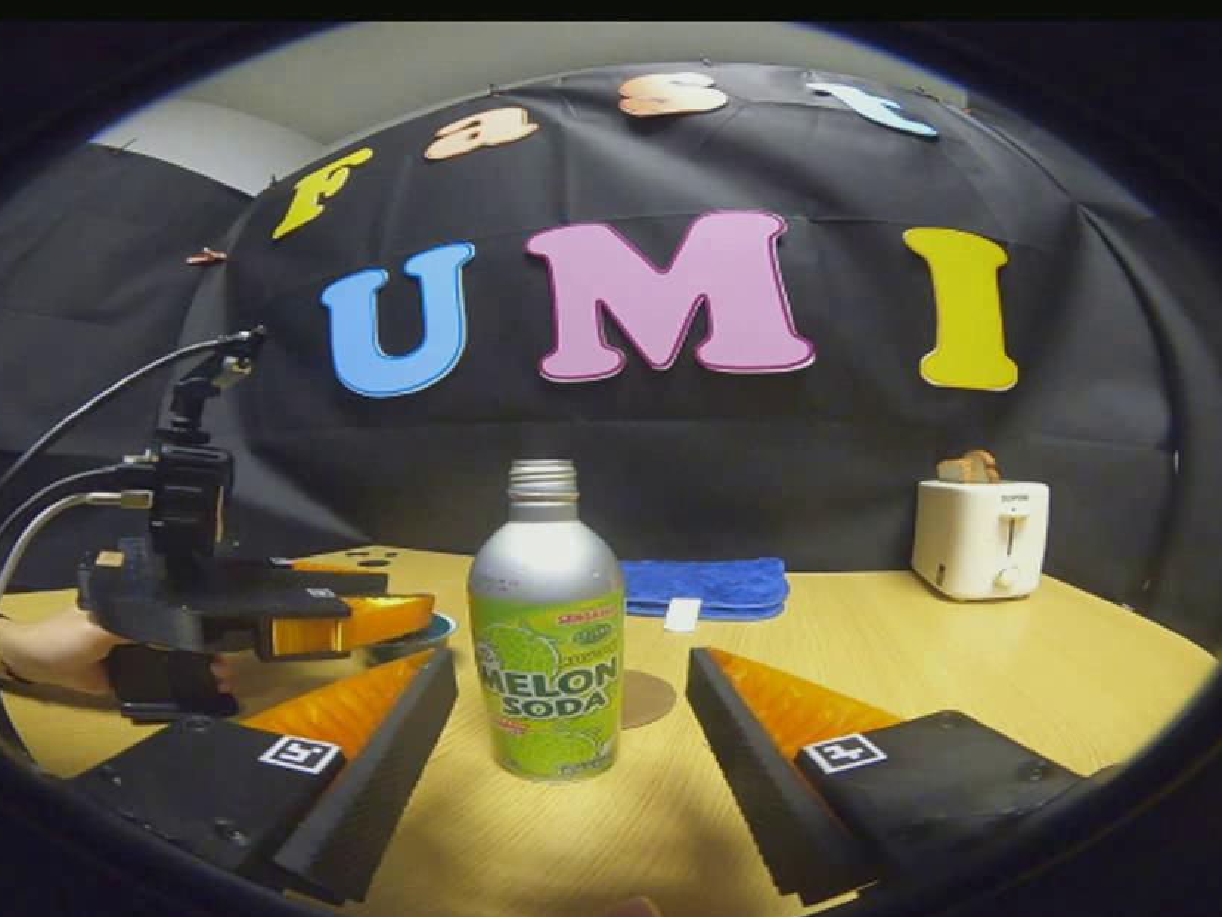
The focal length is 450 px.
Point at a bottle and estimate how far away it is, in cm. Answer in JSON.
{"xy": [546, 575], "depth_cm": 16.9}
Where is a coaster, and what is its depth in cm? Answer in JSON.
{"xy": [645, 690], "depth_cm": 28.3}
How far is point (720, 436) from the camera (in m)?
0.543
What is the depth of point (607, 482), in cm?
60.1
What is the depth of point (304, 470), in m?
0.718
